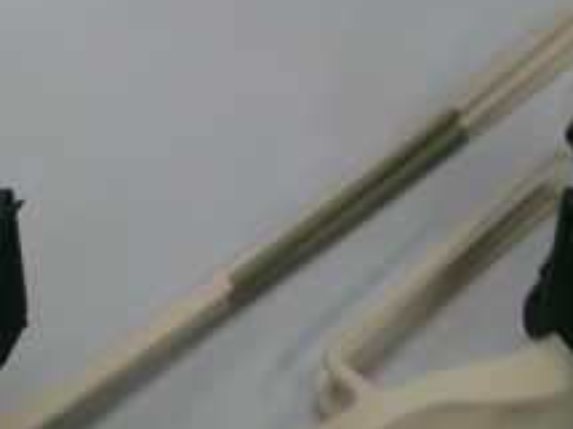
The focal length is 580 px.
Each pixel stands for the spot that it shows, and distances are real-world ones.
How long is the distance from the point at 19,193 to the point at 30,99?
72 mm

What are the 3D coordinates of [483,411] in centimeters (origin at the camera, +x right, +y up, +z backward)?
(6.1, -6.2, -19.3)

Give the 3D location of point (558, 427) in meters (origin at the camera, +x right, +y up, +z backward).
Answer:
(0.090, -0.071, -0.210)

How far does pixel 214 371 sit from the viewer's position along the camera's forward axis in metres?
0.224

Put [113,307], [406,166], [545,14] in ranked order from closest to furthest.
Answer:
[113,307], [406,166], [545,14]

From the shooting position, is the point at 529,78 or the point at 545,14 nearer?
the point at 529,78

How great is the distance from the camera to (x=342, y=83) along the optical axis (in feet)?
1.083

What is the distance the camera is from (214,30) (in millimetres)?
361

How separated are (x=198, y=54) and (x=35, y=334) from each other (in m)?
0.193

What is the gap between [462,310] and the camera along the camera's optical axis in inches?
9.64

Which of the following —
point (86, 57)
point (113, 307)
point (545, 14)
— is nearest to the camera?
point (113, 307)

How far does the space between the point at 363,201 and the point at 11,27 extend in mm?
261

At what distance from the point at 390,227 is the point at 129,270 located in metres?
0.119

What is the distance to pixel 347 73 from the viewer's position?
1.105 feet

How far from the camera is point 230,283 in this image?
24.6cm

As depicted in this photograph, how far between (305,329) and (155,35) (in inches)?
8.61

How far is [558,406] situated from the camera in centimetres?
20.0

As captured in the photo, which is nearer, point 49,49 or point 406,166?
point 406,166

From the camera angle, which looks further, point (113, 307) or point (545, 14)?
point (545, 14)

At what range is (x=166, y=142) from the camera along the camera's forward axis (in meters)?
0.299

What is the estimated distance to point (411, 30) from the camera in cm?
36.2

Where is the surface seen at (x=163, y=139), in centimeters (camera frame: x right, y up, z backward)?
(-6.5, 4.0, -30.0)

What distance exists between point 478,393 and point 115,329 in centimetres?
13.6
